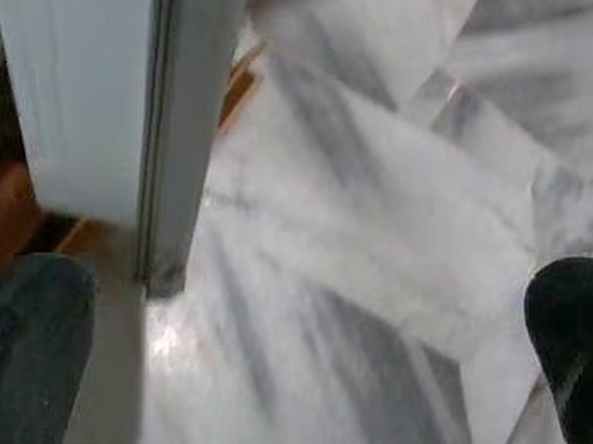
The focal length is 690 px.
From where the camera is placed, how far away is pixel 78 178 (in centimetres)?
49.3

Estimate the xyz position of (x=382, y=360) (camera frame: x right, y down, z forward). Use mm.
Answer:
(109, 178, 885)

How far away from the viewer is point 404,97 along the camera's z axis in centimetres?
109.3

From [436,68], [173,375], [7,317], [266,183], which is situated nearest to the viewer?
[7,317]

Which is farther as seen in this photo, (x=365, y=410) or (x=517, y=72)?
(x=517, y=72)

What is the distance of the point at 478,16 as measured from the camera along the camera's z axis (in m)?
1.225

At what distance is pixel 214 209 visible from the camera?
3.017 feet

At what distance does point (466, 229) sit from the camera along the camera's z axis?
3.307ft

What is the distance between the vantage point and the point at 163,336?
2.709ft

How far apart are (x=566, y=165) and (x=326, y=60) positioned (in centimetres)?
41.7

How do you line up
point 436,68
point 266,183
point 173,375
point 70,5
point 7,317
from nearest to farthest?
point 7,317 < point 70,5 < point 173,375 < point 266,183 < point 436,68

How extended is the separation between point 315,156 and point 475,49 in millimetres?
383

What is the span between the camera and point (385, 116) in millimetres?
1065

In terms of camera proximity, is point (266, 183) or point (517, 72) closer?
point (266, 183)

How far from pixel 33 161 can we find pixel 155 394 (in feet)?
1.270

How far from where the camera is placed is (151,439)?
0.769 m

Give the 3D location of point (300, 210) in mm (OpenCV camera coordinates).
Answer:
(5, -15, 951)

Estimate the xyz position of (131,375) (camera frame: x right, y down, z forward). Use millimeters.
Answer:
(-196, 181, 796)

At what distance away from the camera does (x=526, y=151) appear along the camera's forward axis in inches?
43.62

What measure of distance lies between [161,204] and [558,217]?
2.509 ft

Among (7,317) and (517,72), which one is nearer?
(7,317)

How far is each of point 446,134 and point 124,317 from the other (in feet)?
1.863

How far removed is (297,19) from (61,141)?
725 mm
